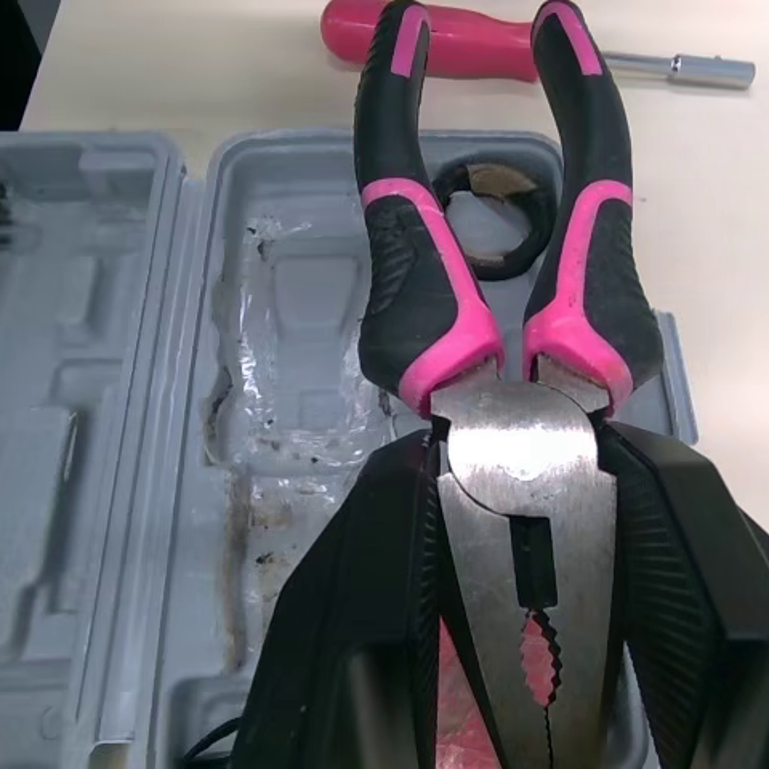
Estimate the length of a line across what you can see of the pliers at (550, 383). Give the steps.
Real size ≈ 3.9 cm
Endpoints: (381, 387), (644, 381)
Apparent size = √((644 - 381)² + (387 - 381)²) = 263 px
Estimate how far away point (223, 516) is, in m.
0.17
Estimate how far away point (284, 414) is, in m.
0.19
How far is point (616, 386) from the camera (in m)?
0.09
